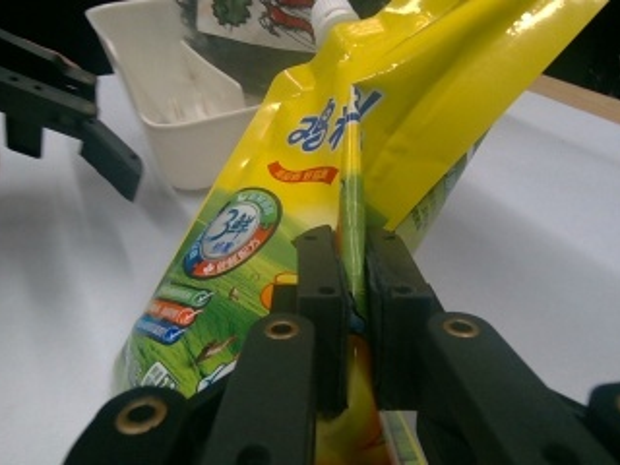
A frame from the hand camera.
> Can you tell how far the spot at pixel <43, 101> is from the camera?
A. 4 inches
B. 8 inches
B
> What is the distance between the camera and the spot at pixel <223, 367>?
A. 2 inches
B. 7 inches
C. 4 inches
C
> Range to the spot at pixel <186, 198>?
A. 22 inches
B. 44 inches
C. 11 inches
C
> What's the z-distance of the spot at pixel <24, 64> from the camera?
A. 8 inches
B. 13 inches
A
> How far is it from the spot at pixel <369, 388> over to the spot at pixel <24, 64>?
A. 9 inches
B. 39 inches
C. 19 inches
A
